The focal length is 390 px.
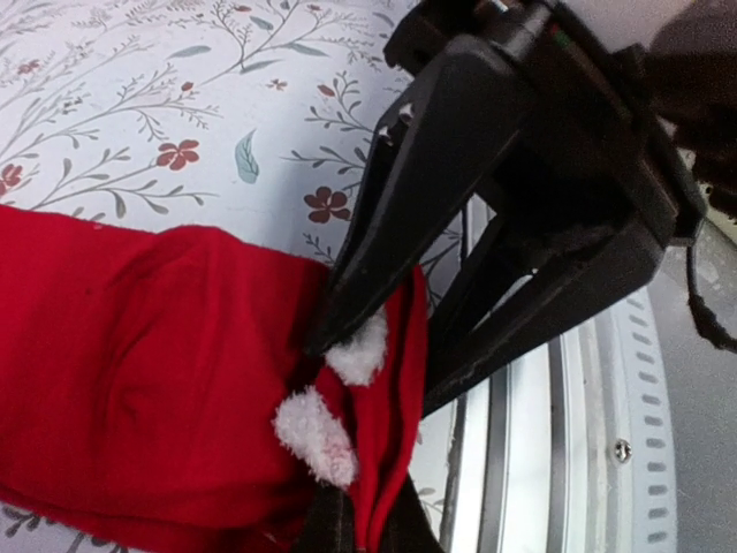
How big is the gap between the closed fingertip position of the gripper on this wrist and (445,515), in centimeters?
3.4

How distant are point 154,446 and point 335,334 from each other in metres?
0.052

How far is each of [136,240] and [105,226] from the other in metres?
0.014

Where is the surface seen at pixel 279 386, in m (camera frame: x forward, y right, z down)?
(0.094, -0.022, 0.029)

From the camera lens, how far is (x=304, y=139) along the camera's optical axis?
6.41 inches

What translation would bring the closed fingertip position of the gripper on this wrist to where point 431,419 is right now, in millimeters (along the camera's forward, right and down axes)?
(22, 20, -5)

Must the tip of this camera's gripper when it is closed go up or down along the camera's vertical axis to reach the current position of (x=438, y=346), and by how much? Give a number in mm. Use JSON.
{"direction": "up", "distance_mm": 32}

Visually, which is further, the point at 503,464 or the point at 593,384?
the point at 593,384

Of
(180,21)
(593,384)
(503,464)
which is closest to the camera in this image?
(503,464)

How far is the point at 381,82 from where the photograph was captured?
0.209 metres

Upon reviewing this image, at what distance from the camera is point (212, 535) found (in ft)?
0.246

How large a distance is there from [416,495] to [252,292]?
0.067 m

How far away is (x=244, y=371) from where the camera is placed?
0.305ft

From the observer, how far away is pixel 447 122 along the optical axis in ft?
0.234

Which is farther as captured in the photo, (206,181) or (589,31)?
(206,181)

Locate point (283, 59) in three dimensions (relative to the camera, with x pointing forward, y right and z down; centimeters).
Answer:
(19.3, -4.5, -11.7)

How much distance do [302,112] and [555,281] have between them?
139 mm

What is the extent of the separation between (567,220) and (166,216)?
4.82 inches

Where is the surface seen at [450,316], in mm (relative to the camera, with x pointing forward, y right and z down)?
(108, 24, 13)

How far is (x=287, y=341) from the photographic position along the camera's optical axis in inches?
4.04

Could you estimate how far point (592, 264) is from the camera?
78mm

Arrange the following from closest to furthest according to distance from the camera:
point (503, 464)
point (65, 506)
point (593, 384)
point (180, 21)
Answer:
point (65, 506), point (503, 464), point (593, 384), point (180, 21)

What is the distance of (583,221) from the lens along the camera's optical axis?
7.9 centimetres

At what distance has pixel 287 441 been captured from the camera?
0.081 m

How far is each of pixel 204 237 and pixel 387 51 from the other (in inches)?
3.14

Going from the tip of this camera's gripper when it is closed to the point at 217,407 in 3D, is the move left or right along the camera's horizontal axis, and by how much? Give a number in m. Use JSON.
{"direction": "left", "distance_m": 0.036}

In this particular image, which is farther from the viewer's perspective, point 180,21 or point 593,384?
point 180,21
